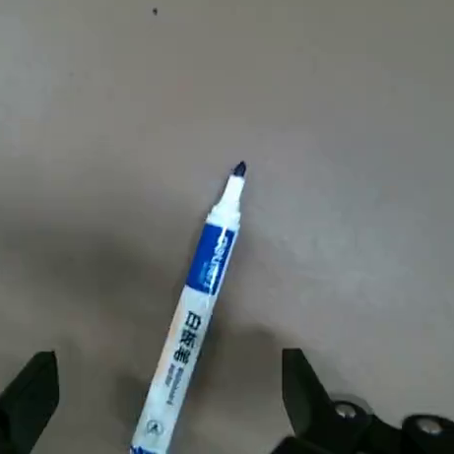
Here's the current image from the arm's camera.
Along the camera's viewing axis, the marker is 157 mm out.
The up/down move of the end effector in its own frame that lines it up with the marker is 16 mm up.
